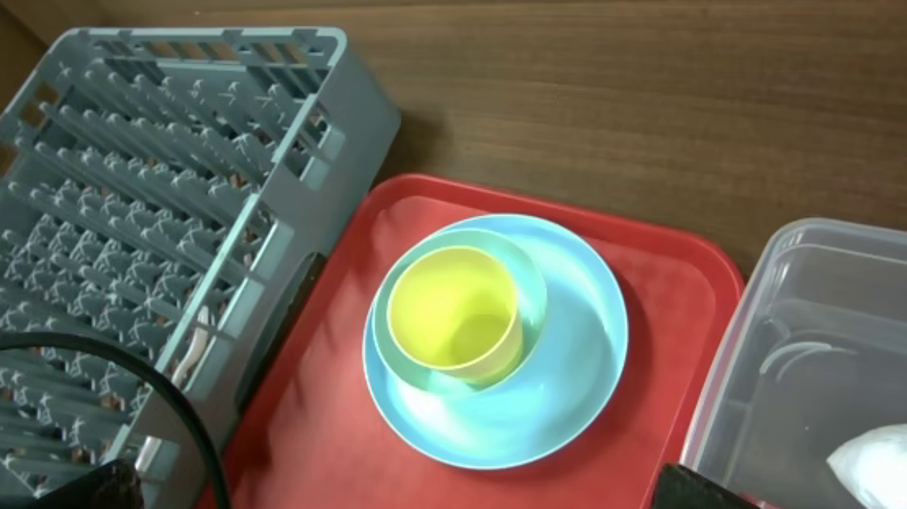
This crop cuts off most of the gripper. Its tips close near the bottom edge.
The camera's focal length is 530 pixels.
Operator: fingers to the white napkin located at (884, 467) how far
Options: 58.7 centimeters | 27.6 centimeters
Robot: 27.6 centimeters
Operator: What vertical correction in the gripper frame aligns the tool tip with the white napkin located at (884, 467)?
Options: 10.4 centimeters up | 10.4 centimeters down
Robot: 10.4 centimeters down
